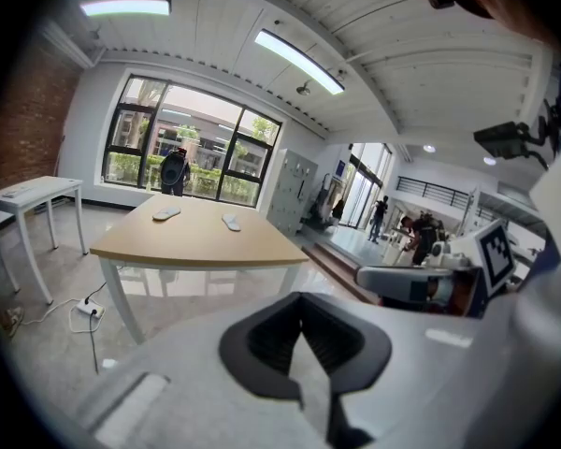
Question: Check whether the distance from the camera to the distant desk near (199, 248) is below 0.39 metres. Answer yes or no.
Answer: No

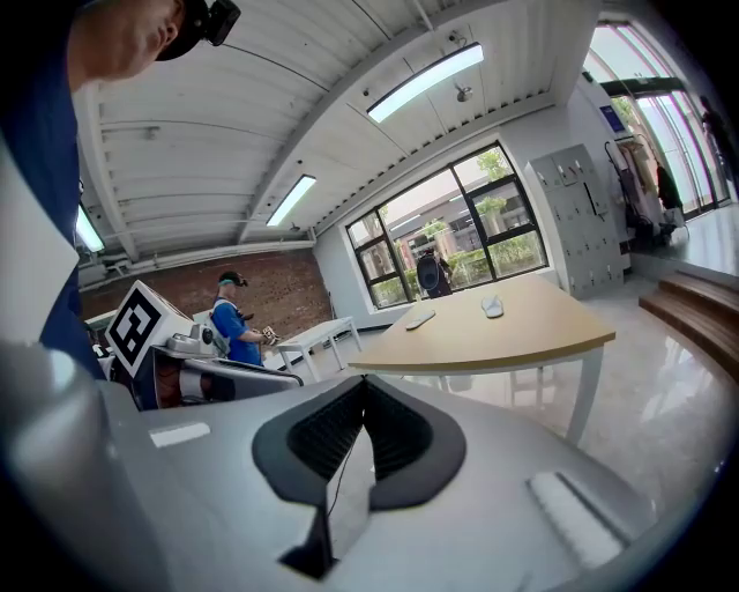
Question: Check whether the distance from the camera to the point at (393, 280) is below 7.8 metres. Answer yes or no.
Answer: Yes

